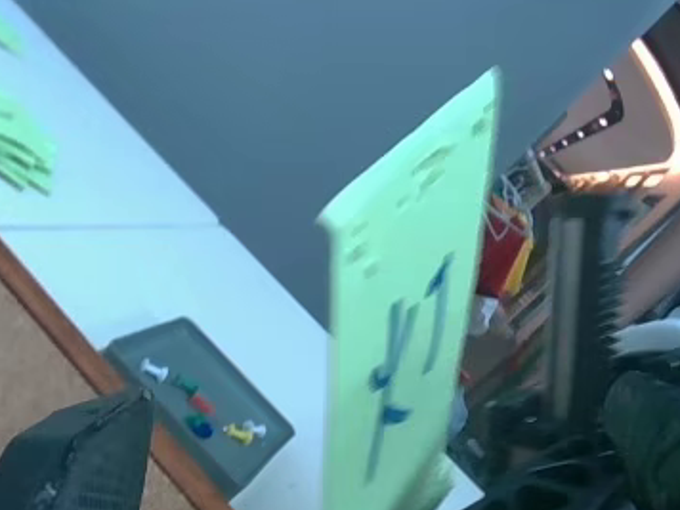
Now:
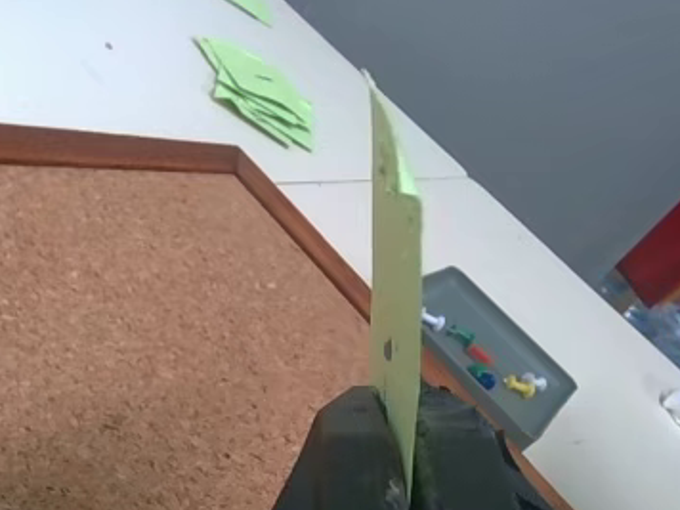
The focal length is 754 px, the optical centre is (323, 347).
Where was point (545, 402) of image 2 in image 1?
[262, 448]
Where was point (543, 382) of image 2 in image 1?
[262, 430]
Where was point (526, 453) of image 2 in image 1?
[232, 500]
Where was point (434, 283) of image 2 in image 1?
[161, 333]
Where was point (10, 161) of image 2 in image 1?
out of view
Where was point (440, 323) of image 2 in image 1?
[163, 374]
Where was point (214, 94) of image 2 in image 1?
out of view
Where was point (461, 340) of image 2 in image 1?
[184, 391]
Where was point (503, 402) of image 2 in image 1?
[216, 449]
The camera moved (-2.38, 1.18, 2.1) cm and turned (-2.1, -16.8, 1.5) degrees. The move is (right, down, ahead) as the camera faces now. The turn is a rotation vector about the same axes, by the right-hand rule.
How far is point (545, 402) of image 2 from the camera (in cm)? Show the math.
In image 1: (262, 448)
Lens distortion: small
Without the rotation = (262, 448) rotated by (2.1, 16.8, -1.5) degrees = (488, 420)
Shift in x = 488 - 545 = -57 px
Pixels from centre = 488 - 323 = 165 px
Depth = (focal length · move right - pixels from centre · move ahead) / shift = (754 · (-2.38) - 165 · 2.1) / (-57) = (-1794.52 - 346.5) / (-57) = -2141.02 / (-57) = 37.6 cm
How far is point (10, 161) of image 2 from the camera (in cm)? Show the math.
In image 1: out of view, so can't triangulate
Depth ≈ 23.2 cm
